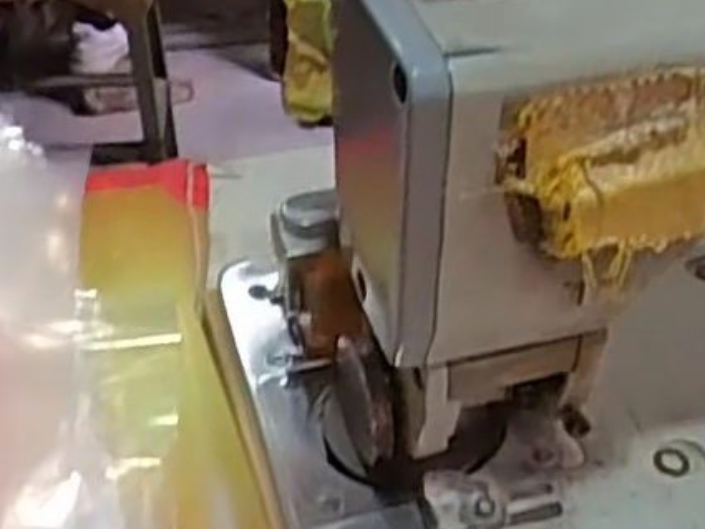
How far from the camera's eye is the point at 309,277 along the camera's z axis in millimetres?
455

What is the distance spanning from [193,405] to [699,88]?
267 mm

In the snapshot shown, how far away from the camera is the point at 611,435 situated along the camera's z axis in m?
0.44

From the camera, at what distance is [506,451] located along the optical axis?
0.44 m

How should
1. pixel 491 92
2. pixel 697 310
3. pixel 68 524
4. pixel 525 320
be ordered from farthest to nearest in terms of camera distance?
pixel 697 310 > pixel 68 524 > pixel 525 320 > pixel 491 92

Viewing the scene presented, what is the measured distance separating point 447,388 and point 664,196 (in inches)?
4.27

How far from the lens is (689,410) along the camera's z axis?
46.3 centimetres

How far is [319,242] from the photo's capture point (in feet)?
1.44

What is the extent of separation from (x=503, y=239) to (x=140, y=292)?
0.850ft

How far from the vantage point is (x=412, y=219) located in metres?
0.31

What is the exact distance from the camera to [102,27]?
2.02 m

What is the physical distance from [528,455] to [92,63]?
69.23 inches

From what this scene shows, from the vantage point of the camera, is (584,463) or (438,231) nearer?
(438,231)

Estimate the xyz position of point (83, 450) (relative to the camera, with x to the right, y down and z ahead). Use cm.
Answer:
(-11.1, 7.7, 44.7)

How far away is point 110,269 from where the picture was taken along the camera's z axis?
545mm

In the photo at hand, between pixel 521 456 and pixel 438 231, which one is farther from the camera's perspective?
pixel 521 456

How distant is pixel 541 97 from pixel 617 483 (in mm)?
195

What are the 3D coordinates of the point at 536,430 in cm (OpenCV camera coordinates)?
(7.5, 6.8, 44.0)

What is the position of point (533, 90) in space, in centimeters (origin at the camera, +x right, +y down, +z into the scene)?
(4.9, -4.7, 28.9)

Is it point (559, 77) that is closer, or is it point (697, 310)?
point (559, 77)

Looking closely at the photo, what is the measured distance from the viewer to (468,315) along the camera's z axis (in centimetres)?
34.3

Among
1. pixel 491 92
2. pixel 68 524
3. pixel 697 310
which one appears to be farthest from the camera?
pixel 697 310

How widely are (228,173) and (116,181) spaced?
7.3 cm
